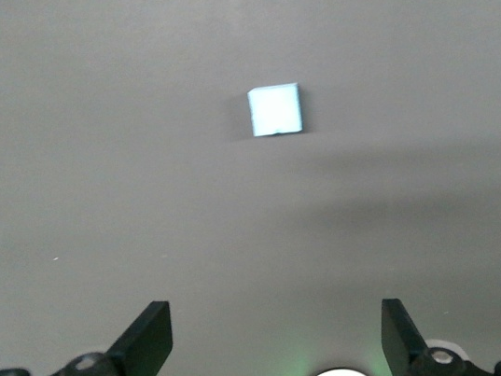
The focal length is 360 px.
will need to grip the light blue block at (273,104), how wide is it
Reply in plain English.

For the light blue block at (273,104), the width is 6.4 centimetres.

At what distance from the camera does the light blue block at (273,104) appear? Reply in plain English.

From where the picture was taken, the light blue block at (273,104) is about 47.3 centimetres away.

